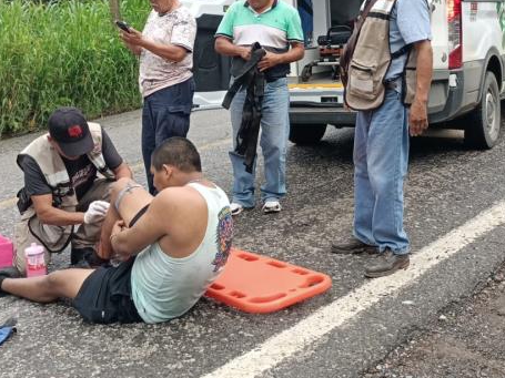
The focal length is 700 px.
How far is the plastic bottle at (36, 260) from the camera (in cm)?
369.5
